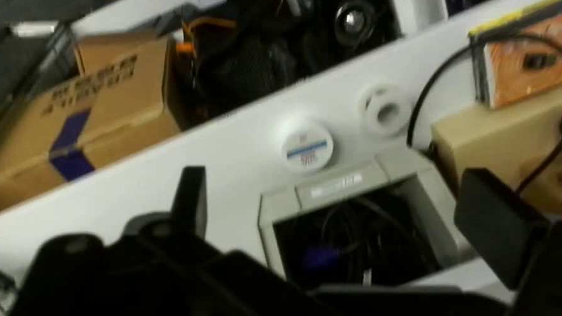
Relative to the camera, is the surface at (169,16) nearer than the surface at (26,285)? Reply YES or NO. NO
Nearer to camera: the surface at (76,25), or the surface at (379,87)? The surface at (379,87)
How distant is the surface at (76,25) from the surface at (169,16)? 26.5 cm
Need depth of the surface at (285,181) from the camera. 58.7 cm
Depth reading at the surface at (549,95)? 55.0 cm
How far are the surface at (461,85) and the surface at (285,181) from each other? 23.8 cm
